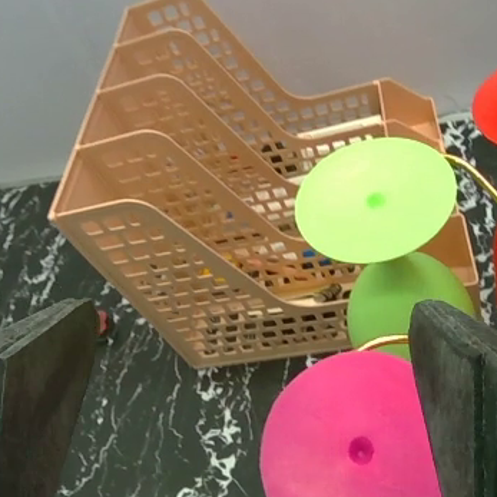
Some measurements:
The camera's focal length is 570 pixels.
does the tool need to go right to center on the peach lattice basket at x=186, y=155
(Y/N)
N
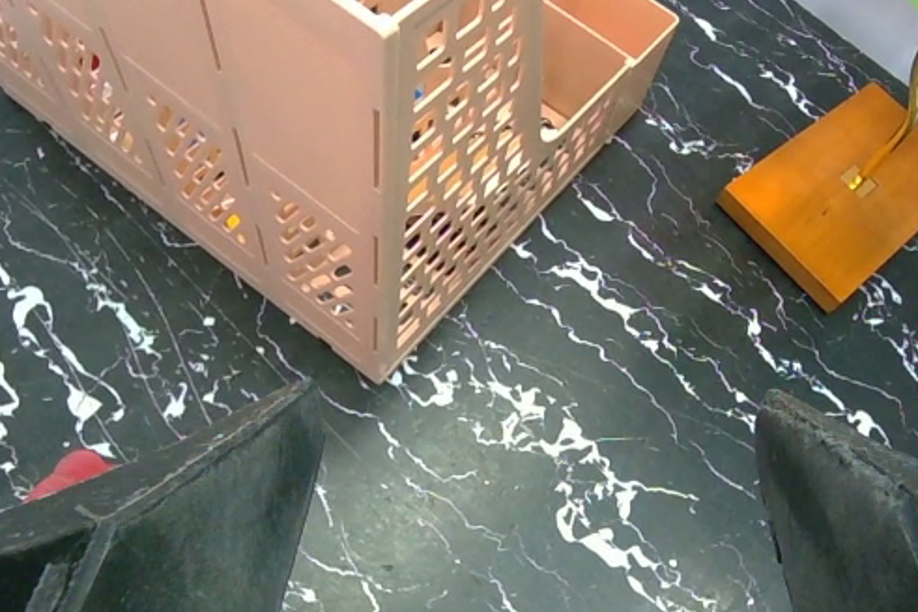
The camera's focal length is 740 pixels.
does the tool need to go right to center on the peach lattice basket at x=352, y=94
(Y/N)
N
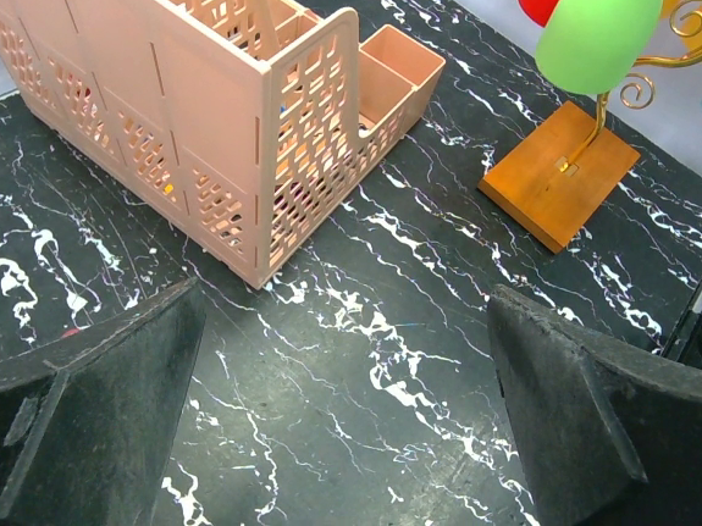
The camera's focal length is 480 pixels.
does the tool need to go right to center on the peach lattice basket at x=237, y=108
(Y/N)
N
